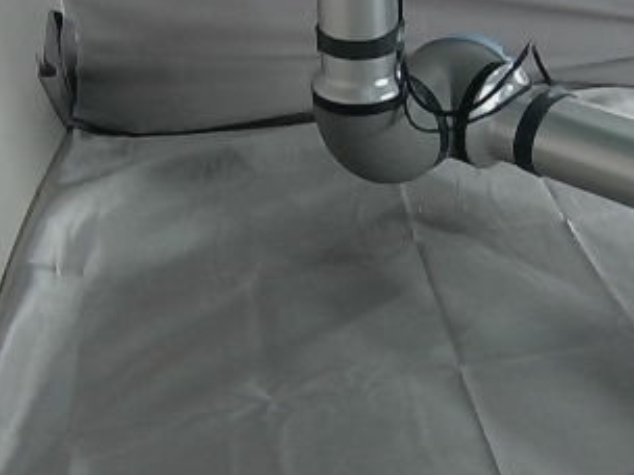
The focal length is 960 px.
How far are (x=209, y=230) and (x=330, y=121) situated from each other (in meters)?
0.28

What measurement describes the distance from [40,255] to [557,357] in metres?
0.55

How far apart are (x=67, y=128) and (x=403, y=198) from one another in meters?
0.47

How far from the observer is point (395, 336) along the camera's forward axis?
0.98m

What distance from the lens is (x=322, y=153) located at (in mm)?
1284

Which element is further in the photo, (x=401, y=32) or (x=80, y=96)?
(x=80, y=96)

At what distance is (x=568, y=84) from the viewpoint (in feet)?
4.62

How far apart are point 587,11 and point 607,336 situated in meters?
0.59

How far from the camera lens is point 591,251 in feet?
3.50

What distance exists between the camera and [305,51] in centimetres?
136.4

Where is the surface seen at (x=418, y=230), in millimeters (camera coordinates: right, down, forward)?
(118, -9, 1123)

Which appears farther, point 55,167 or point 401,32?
point 55,167

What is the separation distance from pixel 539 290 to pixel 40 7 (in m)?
0.72

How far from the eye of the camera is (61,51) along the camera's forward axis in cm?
127.6

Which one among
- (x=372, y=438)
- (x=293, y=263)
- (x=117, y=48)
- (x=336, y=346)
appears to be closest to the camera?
(x=372, y=438)

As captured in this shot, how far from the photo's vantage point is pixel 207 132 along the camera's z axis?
4.448 ft

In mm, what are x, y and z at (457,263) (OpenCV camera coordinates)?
(155, 28, 1066)

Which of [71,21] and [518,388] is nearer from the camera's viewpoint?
[518,388]

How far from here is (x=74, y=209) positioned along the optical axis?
1137mm

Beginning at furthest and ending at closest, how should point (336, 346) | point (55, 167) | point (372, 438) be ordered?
point (55, 167) → point (336, 346) → point (372, 438)

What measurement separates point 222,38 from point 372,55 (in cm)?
52.7

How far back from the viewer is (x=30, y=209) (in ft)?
3.67

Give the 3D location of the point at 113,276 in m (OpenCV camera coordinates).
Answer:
(-0.223, 0.041, 1.065)
